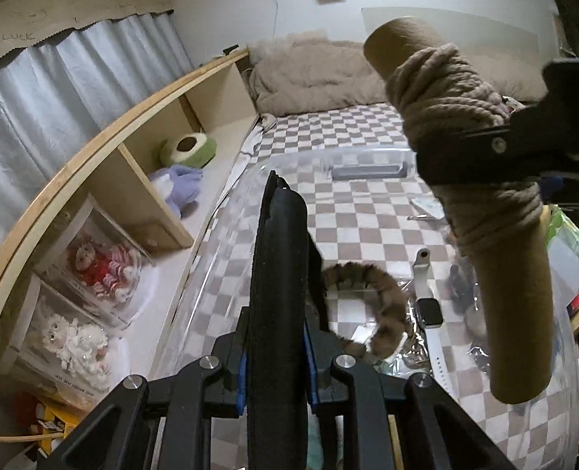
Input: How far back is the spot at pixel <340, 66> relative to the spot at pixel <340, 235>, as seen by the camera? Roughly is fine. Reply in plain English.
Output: Around 14 in deeper.
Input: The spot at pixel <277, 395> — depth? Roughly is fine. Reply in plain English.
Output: 3 in or so.
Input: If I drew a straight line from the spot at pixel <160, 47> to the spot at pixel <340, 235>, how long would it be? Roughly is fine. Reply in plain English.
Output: Looks like 42 in.
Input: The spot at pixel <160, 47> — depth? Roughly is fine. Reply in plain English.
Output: It's about 30 in away.
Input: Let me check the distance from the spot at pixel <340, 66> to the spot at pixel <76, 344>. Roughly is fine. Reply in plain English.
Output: Around 44 in.
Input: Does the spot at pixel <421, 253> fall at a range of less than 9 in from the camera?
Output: No
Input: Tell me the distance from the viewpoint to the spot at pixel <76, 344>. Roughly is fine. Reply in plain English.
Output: Somewhere near 10 in.
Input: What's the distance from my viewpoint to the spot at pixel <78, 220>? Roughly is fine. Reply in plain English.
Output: Roughly 11 in from the viewpoint.
